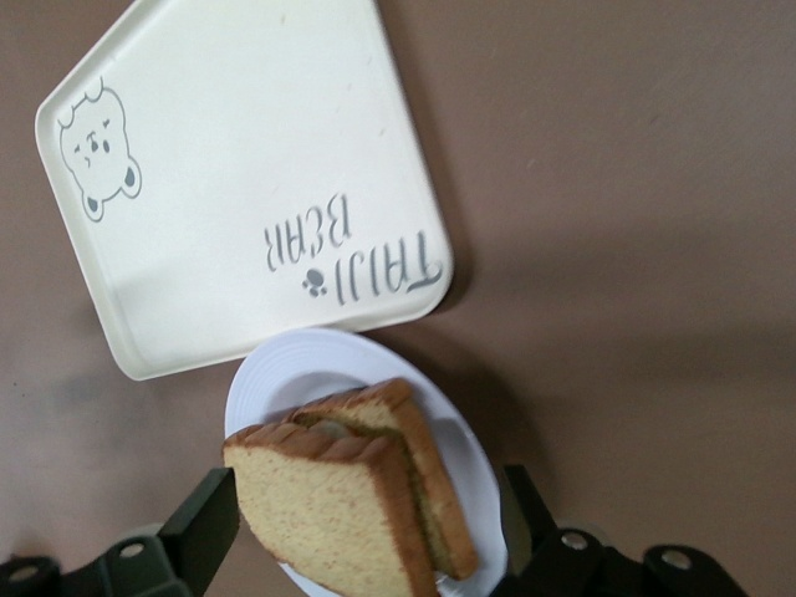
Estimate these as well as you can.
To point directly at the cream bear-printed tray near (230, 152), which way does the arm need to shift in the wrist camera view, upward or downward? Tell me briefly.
Move up in the image.
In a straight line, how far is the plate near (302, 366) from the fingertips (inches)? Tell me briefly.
6.1 inches away.
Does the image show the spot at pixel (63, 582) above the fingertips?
No.
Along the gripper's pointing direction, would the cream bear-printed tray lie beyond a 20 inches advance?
No.
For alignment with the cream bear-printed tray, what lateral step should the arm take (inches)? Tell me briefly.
4.2 inches to the left, more or less.
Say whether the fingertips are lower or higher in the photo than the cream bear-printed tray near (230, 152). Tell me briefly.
The fingertips are lower in the photo.
